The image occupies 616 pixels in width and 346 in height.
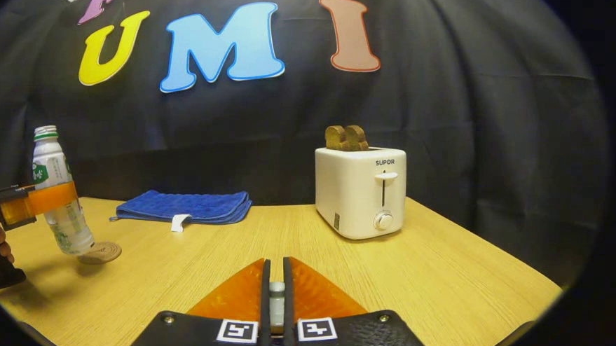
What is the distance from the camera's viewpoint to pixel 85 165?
0.476 m

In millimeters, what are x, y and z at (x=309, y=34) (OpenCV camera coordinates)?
(22, -427, 503)

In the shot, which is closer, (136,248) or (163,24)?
(136,248)

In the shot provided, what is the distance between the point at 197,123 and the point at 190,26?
355mm

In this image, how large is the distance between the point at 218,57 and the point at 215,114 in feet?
0.597

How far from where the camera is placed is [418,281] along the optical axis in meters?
0.218

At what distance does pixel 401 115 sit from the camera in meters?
0.572

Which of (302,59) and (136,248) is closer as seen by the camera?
(136,248)

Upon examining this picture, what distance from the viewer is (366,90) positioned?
55.3 cm

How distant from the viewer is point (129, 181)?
529 mm

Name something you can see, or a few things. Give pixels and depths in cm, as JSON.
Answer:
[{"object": "coaster", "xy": [98, 252], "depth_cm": 22.7}]

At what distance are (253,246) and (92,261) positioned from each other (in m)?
0.285

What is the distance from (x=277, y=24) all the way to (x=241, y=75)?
8.10 inches

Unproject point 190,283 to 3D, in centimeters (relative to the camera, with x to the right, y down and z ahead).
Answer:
(-14.1, 16.3, 22.1)

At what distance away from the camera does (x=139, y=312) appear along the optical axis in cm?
14.0

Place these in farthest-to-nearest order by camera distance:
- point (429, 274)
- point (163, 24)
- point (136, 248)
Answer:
point (163, 24), point (136, 248), point (429, 274)

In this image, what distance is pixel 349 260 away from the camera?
29.6 cm

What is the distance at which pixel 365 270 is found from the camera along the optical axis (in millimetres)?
264
